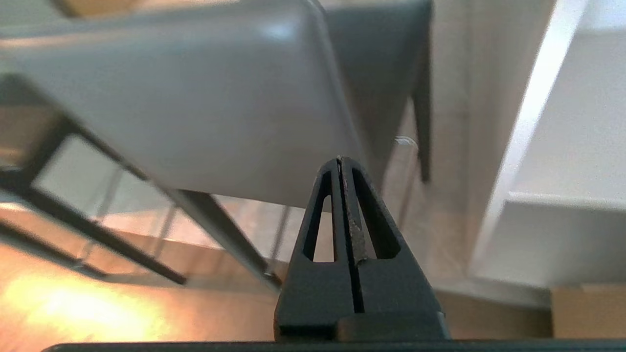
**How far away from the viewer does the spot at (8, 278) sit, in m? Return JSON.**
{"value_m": 1.20}

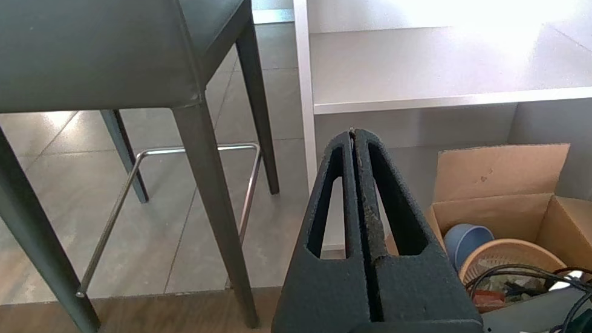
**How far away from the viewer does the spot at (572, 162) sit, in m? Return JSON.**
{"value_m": 0.74}

